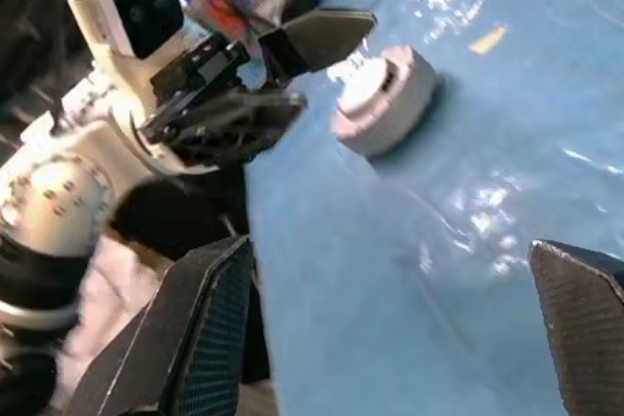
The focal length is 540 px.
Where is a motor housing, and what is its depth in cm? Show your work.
Pixel: (382, 100)
Edge pixels: (347, 146), (420, 56)
Size in the image = √((420 - 347)² + (146 - 56)²) = 116 px
Actual size ≈ 8.6 cm
Depth = focal length · actual size / size in the image = 540 · 8.6 / 116 = 40.0 cm
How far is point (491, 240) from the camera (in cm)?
27.3
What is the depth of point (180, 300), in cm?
7.6
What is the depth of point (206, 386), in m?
0.072
